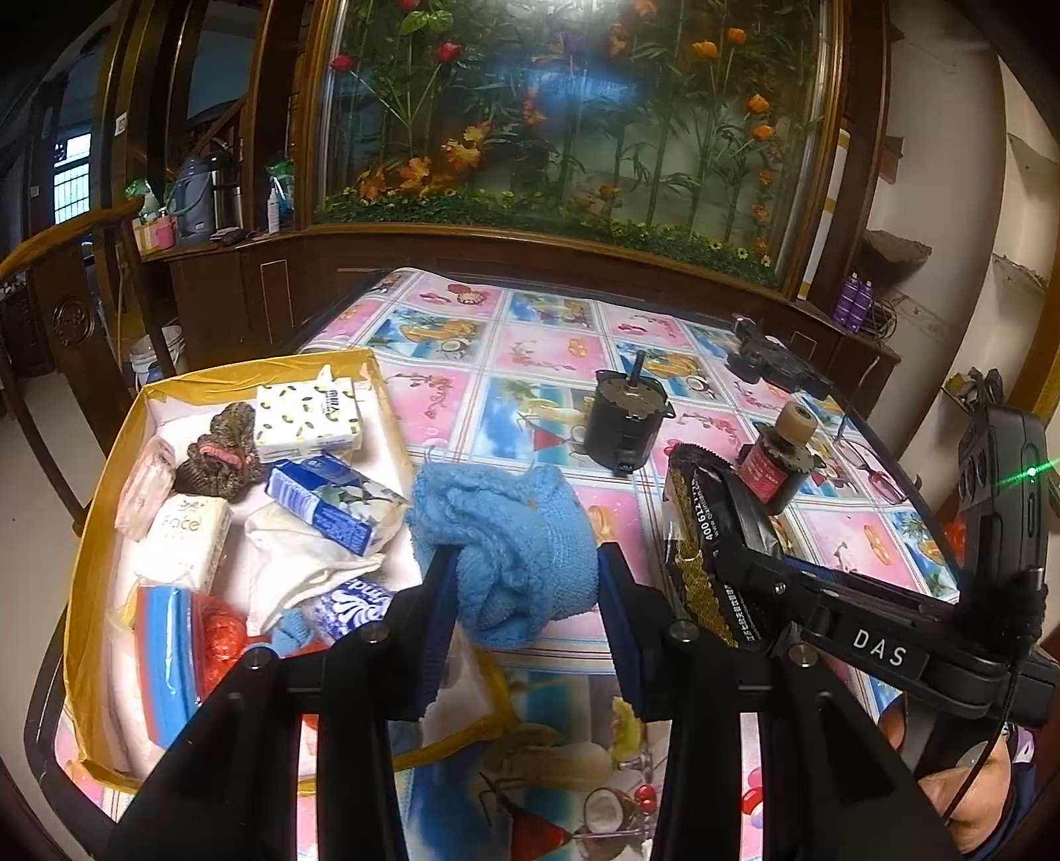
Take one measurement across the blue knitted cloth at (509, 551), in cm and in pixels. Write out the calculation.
Physical size ≈ 5.1 cm
Edge pixels: (459, 463), (548, 621)
Apparent size = √((548 - 459)² + (621 - 463)²) = 181 px
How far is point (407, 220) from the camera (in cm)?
119.3
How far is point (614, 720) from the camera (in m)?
0.173
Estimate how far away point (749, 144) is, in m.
0.990
